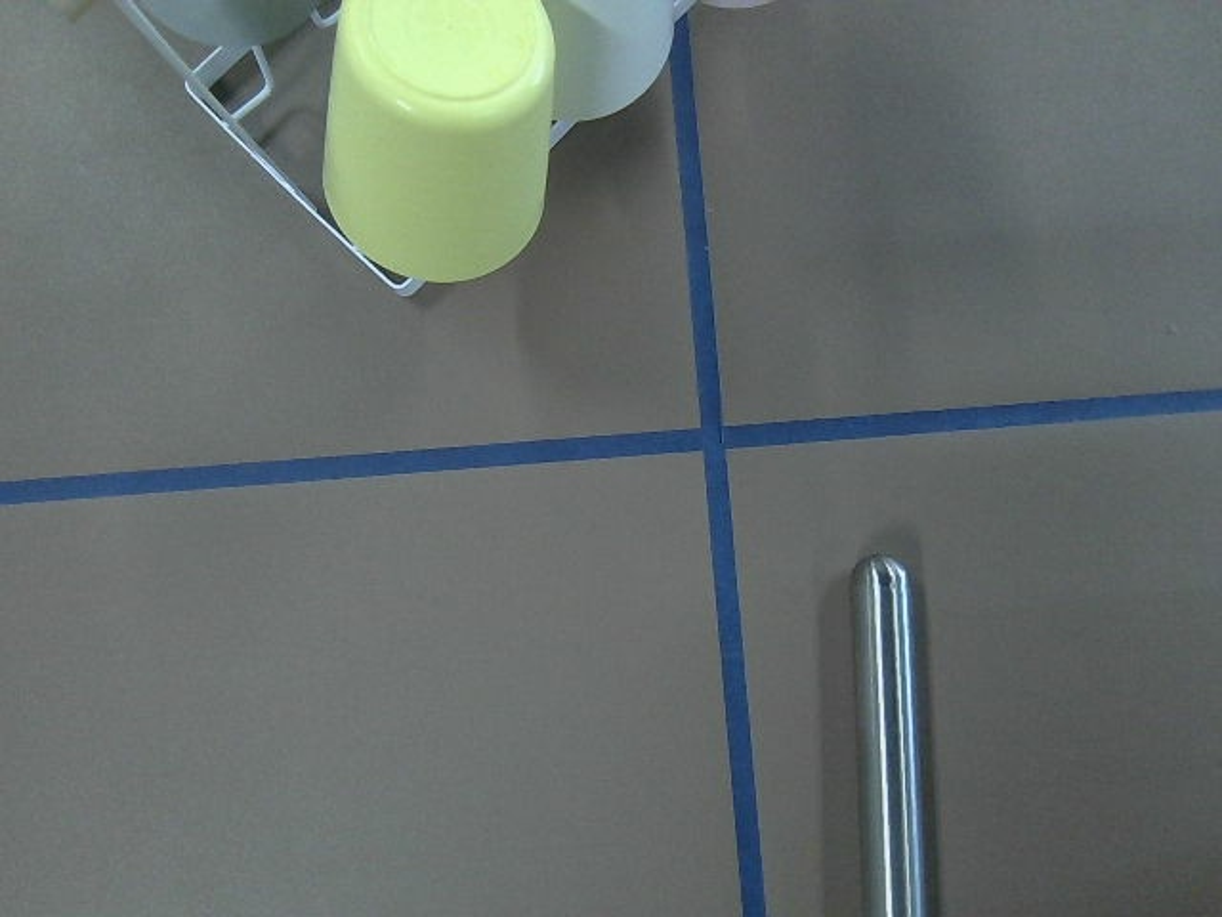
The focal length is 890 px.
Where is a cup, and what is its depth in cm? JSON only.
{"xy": [440, 106], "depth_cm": 23.1}
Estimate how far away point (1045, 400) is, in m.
0.39
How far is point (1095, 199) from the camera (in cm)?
39.3
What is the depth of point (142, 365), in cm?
38.4
